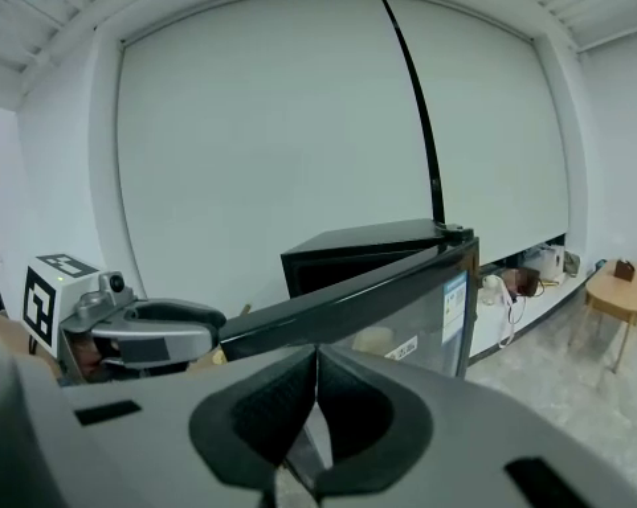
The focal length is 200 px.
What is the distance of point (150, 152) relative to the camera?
0.814 m

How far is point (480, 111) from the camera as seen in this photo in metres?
0.903

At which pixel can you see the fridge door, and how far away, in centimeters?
[352,295], 17.5 centimeters

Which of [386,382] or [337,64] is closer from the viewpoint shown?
[386,382]

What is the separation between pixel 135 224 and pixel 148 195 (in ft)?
0.619

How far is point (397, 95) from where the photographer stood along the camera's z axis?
87.7 cm

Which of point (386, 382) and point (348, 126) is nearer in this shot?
point (386, 382)

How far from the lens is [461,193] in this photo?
39.39 inches

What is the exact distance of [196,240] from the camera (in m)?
0.940

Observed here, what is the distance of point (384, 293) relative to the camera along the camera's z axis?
0.185 metres

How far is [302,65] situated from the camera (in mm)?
799

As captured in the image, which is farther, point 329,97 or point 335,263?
point 329,97

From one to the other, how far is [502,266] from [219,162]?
2191 millimetres

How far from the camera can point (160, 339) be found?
118 millimetres

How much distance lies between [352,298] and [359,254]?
22.5 centimetres

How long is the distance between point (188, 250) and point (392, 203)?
1109 mm

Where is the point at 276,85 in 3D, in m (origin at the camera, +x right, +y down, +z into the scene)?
(-0.215, -0.852, 0.813)

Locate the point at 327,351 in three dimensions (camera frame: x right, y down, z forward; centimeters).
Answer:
(0.5, 5.1, 9.8)
